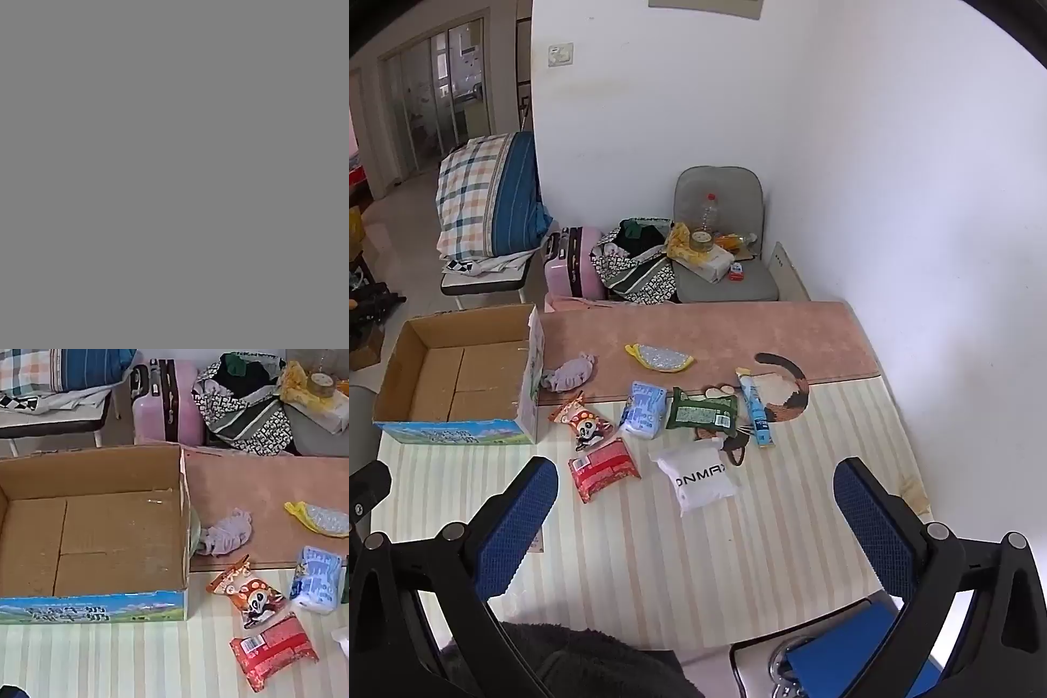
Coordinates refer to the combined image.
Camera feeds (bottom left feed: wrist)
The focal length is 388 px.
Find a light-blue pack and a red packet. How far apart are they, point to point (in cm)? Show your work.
Light-blue pack: at (317, 580), depth ≈ 55.1 cm
Red packet: at (273, 651), depth ≈ 50.7 cm
Difference in the image plane ≈ 12.2 cm
Depth difference = 55.1 - 50.7 = 4.4 cm
Straight-line distance = sqrt(difference in the image plane^2 + depth difference^2) = sqrt(12.2^2 + 4.4^2) = 13.0 cm
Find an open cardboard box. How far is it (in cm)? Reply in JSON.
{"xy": [73, 538], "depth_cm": 61.6}
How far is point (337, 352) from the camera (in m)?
1.105
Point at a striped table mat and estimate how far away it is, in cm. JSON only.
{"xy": [123, 683], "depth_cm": 52.0}
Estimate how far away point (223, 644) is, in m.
0.547
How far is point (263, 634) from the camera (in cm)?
52.5
